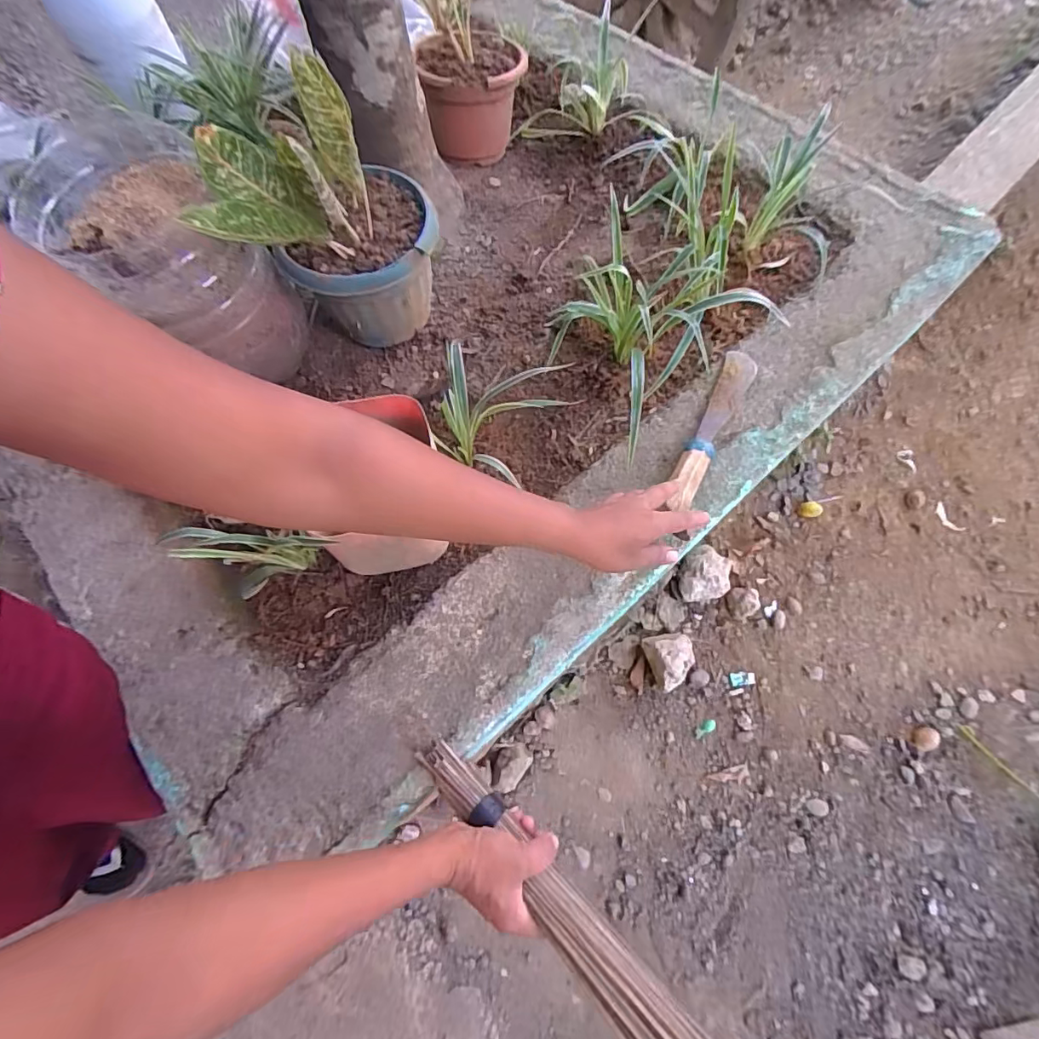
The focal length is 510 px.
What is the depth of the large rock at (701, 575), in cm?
113.9
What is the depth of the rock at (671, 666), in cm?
106.2
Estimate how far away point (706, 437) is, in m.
0.593
